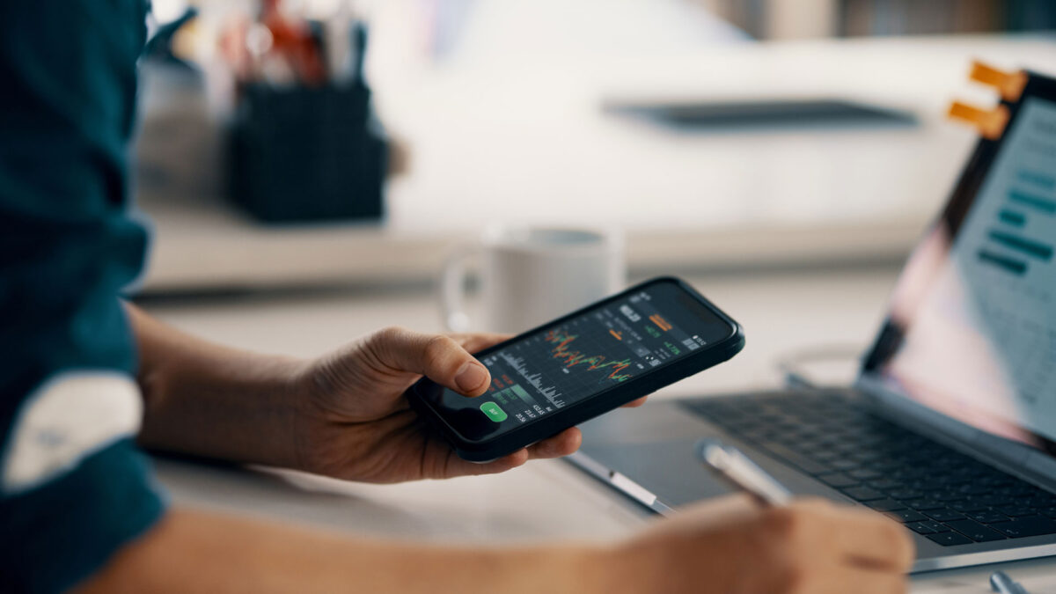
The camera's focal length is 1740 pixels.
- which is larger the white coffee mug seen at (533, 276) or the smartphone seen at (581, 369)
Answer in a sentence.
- Regardless of how they appear in the image, the bigger of the white coffee mug seen at (533, 276) and the smartphone seen at (581, 369) is the smartphone.
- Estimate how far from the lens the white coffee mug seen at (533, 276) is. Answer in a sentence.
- The picture puts the white coffee mug seen at (533, 276) at a depth of 1.03 metres.
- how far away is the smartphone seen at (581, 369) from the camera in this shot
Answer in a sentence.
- In this image, the depth of the smartphone seen at (581, 369) is roughly 0.85 metres.
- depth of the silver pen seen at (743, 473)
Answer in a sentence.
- The z-distance from the camera to the silver pen seen at (743, 473) is 0.67 metres.
